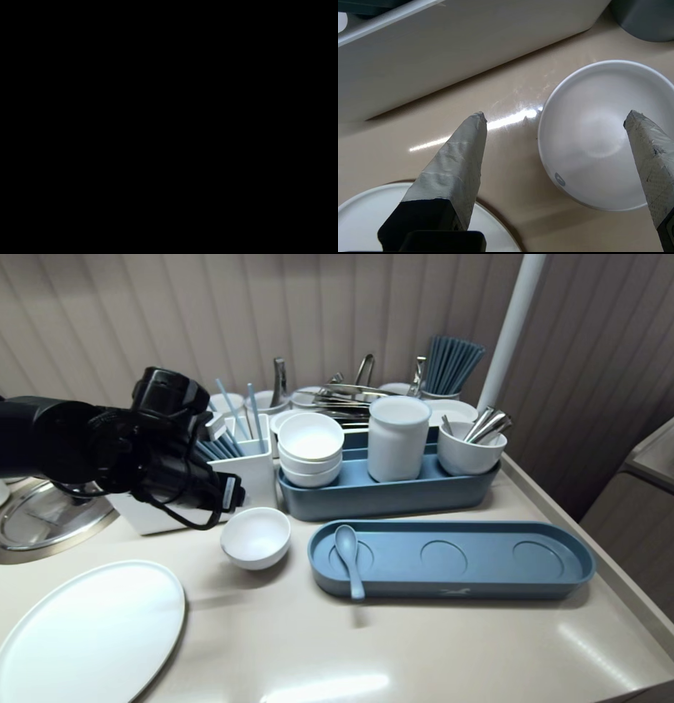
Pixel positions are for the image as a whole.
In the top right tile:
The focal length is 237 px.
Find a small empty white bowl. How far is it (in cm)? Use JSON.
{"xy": [611, 133], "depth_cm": 24.0}
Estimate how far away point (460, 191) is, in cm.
8.6
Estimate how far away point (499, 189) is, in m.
0.246
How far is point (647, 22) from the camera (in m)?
0.191
